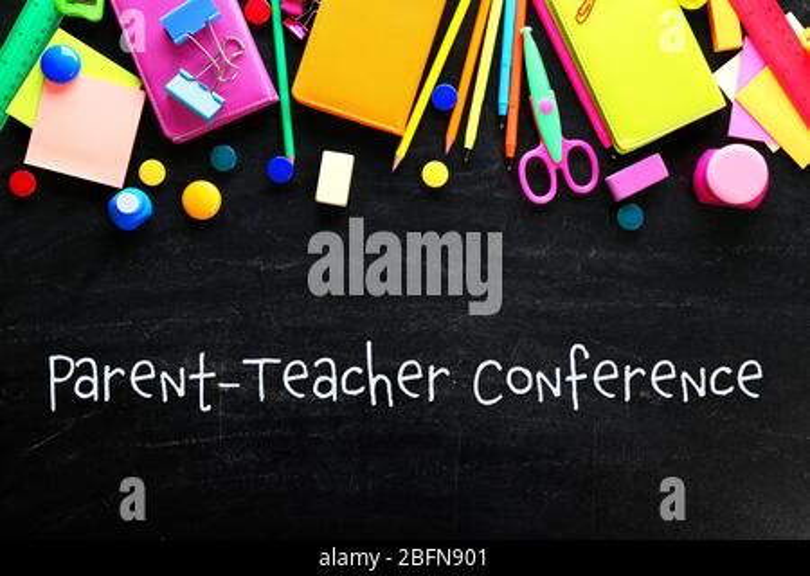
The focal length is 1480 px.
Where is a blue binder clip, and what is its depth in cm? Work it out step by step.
Location: (195, 96)
Endpoints: (171, 80), (218, 110)
Span in the image = √((218 - 171)² + (110 - 80)²) = 56 px
Physical span ≈ 4.1 cm
Depth = focal length × physical span / span in the image = 1480 × 4.1 / 56 = 108.4 cm
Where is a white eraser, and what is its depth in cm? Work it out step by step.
Location: (335, 179)
Endpoints: (332, 204), (337, 152)
Span in the image = √((337 - 332)² + (204 - 152)²) = 52 px
Physical span ≈ 3.9 cm
Depth = focal length × physical span / span in the image = 1480 × 3.9 / 52 = 111.0 cm
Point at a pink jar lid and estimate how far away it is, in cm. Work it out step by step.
Location: (738, 175)
Endpoints: (711, 155), (764, 197)
Span in the image = √((764 - 711)² + (197 - 155)²) = 68 px
Physical span ≈ 5.0 cm
Depth = focal length × physical span / span in the image = 1480 × 5.0 / 68 = 108.8 cm
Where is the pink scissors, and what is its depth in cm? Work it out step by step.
Location: (549, 135)
Endpoints: (526, 27), (555, 197)
Span in the image = √((555 - 526)² + (197 - 27)²) = 172 px
Physical span ≈ 12.9 cm
Depth = focal length × physical span / span in the image = 1480 × 12.9 / 172 = 111.0 cm
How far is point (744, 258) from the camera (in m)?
1.13
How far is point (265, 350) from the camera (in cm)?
112.1
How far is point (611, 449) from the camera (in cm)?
112.9
